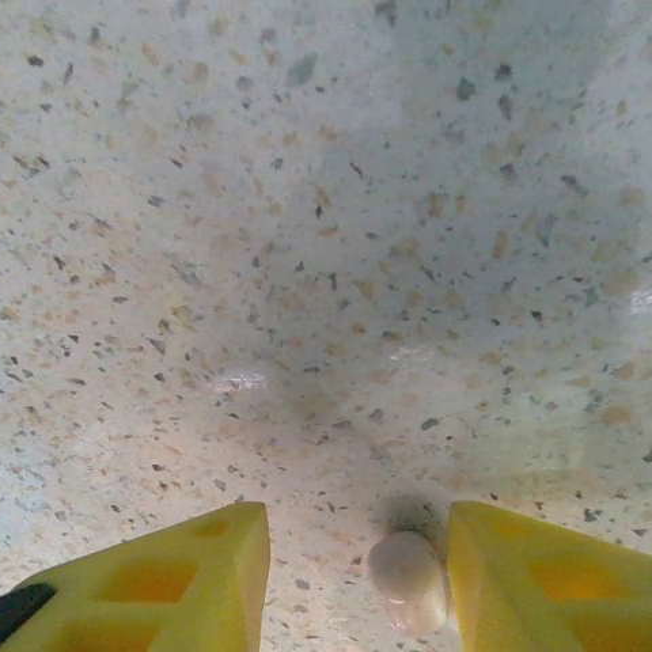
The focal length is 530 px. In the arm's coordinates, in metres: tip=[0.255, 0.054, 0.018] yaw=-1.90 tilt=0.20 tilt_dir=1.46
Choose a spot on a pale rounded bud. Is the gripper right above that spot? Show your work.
Pale rounded bud: at (408, 582)
Where the gripper would land: (368, 484)
Error right in the image ≈ 0.010 m
Error up in the image ≈ -0.013 m
Image right, in the arm's axes = (cos(yaw), sin(yaw)) = (cos(-1.90), sin(-1.90)) = (-0.323, -0.946)
Image up, in the arm's axes = (-sin(yaw), cos(yaw)) = (0.946, -0.323)
Move = error right × image right + error up × image up = 0.010 × (-0.323, -0.946) + (-0.013) × (0.946, -0.323) = (-0.016, -0.005) m
New position = tip + move = (0.255, 0.054) + (-0.016, -0.005) = (0.239, 0.049) m
Length of the move = √((-0.016)² + (-0.005)²) = 0.017 m
Lined up (within 0.02 m)? 0.017 < 0.02, so yes
